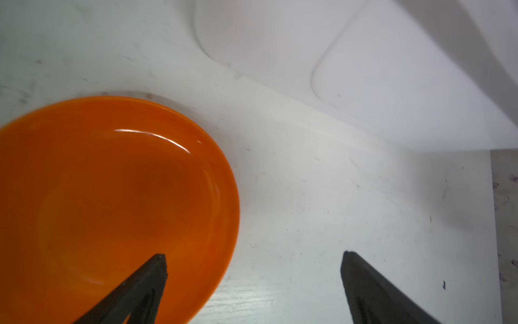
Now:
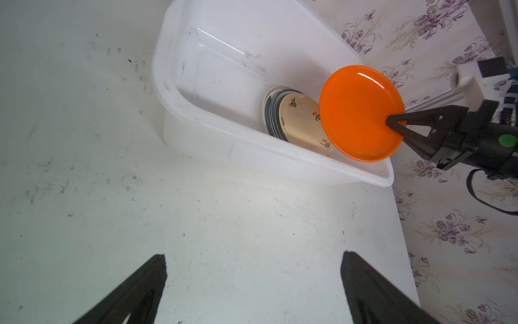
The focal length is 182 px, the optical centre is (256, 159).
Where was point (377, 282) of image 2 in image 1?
on the gripper
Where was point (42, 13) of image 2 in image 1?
out of view
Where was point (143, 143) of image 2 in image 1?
[163, 39]
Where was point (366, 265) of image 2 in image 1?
on the gripper
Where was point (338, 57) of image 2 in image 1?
out of view
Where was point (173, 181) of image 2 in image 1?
[211, 112]
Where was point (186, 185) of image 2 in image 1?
[230, 122]
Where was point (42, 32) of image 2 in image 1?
out of view
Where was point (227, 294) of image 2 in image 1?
[282, 290]
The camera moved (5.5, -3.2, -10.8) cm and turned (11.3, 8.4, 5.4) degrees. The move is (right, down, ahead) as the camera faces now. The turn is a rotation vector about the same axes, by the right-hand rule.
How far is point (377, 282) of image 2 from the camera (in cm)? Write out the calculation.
In image 1: it moves with the camera, so can't triangulate
Depth: about 7.1 cm
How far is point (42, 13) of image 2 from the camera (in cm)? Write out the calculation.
In image 1: out of view, so can't triangulate
Depth: about 23.7 cm
